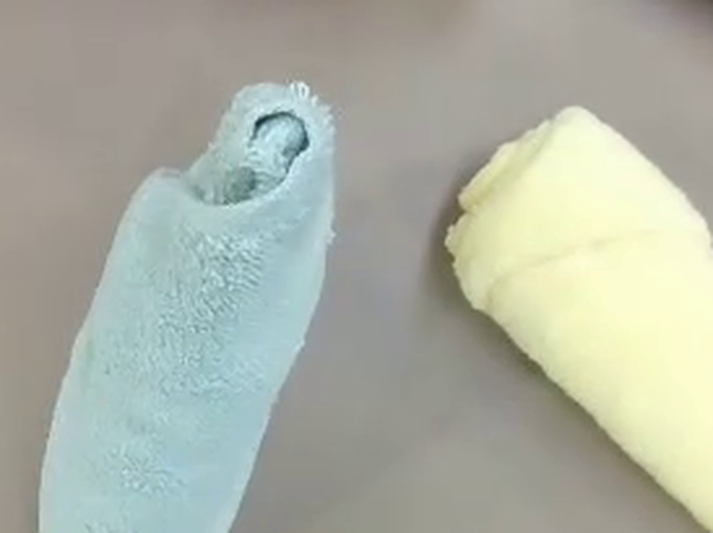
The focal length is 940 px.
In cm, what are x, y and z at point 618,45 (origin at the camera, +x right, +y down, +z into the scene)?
(11.6, -9.9, 40.1)

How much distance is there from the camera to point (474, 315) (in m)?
0.394

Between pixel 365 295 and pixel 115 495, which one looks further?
pixel 365 295

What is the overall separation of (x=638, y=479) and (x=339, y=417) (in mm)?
137

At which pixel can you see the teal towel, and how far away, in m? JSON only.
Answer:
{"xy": [193, 378], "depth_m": 0.236}

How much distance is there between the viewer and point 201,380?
23.8cm

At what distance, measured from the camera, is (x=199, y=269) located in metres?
0.201

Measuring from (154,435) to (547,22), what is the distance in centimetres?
25.1

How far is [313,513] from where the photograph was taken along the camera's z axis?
38.7 centimetres

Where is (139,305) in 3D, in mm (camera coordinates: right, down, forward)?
(-53, 9, 228)

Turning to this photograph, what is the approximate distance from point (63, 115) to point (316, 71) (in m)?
0.107

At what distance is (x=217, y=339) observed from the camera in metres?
0.223

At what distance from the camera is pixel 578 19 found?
0.400 m

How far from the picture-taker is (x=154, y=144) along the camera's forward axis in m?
0.383

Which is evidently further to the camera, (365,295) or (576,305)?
(365,295)

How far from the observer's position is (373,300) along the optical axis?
390 mm

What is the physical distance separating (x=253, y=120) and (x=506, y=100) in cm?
23.3

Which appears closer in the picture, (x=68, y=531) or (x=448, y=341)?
(x=68, y=531)
